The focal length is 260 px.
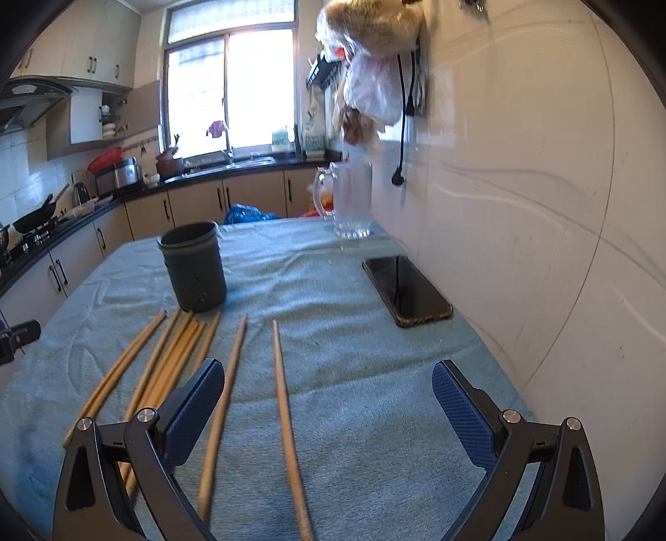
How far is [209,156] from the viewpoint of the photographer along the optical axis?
172.7 cm

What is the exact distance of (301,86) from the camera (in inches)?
59.33

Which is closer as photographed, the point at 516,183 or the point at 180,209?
the point at 516,183

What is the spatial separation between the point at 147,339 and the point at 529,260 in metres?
0.54

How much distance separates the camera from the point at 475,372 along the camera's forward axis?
218 mm

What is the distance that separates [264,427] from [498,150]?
1.626ft

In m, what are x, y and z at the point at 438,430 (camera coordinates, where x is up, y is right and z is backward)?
(-0.117, 0.090, -0.171)

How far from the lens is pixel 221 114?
1.58 m

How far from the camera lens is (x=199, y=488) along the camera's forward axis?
0.414 feet

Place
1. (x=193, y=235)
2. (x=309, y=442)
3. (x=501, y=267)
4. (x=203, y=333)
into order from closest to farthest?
(x=309, y=442) → (x=203, y=333) → (x=193, y=235) → (x=501, y=267)

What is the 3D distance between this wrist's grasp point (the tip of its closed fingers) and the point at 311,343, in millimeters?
141

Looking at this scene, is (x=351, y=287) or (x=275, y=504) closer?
(x=275, y=504)

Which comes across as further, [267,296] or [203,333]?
[267,296]

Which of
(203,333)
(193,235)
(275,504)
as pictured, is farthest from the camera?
(193,235)

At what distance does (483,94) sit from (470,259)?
1.073ft

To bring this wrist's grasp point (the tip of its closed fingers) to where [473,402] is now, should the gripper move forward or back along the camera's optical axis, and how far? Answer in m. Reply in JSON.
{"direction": "back", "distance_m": 0.056}

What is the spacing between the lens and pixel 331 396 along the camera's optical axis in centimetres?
20.9

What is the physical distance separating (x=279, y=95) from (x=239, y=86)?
13.77 inches

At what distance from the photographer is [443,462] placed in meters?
0.15

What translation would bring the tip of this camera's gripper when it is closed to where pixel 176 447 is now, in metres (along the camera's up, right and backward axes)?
(-0.016, -0.051, 0.069)

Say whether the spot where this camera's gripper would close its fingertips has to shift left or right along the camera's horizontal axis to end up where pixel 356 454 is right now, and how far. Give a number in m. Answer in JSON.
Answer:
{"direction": "right", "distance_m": 0.020}

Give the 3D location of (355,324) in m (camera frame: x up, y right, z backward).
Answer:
(-0.043, 0.031, -0.293)

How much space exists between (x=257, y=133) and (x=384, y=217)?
4.931ft

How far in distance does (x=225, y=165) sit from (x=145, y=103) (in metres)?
1.01

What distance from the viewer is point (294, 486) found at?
5.39 inches

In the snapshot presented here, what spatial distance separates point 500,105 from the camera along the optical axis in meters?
0.26

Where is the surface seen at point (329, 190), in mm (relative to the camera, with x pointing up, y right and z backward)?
(484, 5, -1214)
